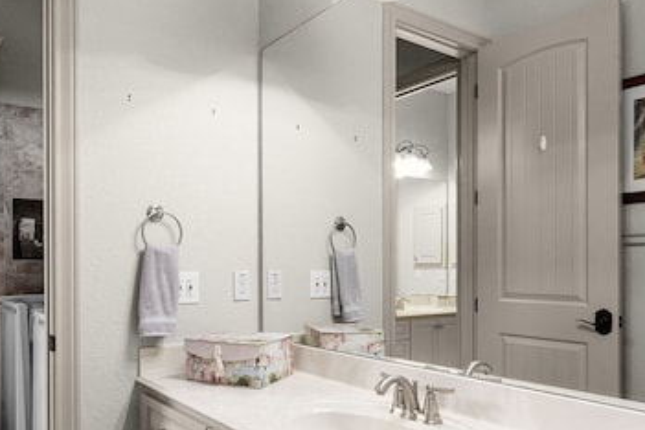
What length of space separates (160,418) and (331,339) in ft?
2.07

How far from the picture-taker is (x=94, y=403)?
5.59 feet

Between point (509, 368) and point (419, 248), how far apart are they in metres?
0.41

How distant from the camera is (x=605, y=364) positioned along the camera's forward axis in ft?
4.05

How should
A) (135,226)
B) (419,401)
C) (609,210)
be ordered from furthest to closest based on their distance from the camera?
(135,226), (419,401), (609,210)

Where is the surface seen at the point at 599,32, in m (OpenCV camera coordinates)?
(0.55, -0.37, 1.27)

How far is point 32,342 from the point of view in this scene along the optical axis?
2040 millimetres

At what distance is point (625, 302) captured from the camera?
1205 millimetres

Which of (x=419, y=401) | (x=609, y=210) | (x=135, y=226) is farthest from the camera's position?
(x=135, y=226)

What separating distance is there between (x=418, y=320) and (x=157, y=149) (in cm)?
103

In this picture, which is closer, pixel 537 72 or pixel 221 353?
pixel 537 72

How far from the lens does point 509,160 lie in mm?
1410

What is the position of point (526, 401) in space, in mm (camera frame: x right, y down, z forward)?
(451, 425, 1318)

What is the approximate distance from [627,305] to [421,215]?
0.59 metres

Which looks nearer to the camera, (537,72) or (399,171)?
(537,72)

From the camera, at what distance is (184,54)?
200 cm

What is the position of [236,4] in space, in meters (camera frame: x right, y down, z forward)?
(-0.34, -0.80, 2.17)

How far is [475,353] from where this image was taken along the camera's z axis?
1463 millimetres

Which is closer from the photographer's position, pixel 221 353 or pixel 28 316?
pixel 221 353

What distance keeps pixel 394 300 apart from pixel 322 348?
36 centimetres

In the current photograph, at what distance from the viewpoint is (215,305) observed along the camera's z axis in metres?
2.01

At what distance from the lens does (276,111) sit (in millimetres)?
2158

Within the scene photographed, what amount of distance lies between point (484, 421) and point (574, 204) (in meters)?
0.55
